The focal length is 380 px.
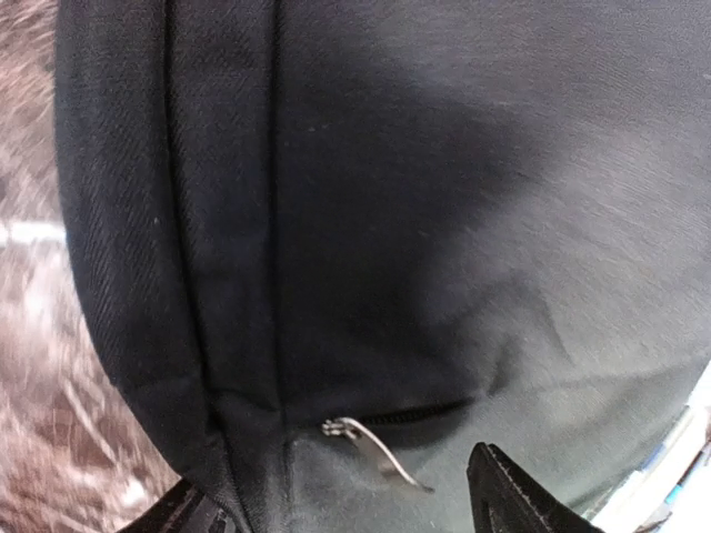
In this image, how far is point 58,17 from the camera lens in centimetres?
7.6

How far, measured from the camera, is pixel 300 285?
0.389 ft

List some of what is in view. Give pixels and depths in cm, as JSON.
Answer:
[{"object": "bag fabric", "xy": [422, 189], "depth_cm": 11.5}]

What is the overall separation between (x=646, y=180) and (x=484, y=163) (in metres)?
0.094

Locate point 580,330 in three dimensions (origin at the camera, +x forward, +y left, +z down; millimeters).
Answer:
(148, -105, 28)

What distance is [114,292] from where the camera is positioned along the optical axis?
104 millimetres

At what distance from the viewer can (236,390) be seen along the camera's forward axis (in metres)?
0.122

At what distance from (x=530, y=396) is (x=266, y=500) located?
12.5 centimetres

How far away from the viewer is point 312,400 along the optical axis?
0.129 metres

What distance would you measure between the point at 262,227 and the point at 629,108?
158mm

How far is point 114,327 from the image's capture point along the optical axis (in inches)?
4.22

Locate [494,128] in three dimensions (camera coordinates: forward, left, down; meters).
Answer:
(0.115, -0.050, -0.047)

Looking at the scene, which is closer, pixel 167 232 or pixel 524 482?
pixel 524 482

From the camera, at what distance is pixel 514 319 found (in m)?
0.137

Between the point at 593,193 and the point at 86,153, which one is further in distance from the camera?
the point at 593,193

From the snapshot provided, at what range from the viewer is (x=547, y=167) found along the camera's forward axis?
0.124m

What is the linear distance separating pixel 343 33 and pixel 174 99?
0.053 m
